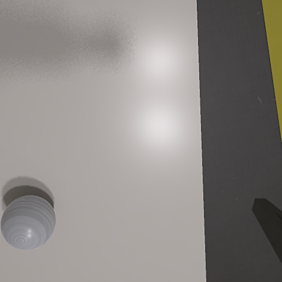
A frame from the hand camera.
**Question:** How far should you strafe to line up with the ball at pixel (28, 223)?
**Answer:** The arm's lateral step to align the jaws with the ball at pixel (28, 223) is 85mm left.

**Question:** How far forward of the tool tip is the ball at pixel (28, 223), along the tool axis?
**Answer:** Counting only the direction the gripper points, the ball at pixel (28, 223) is ahead of the jaw tips by 133mm.

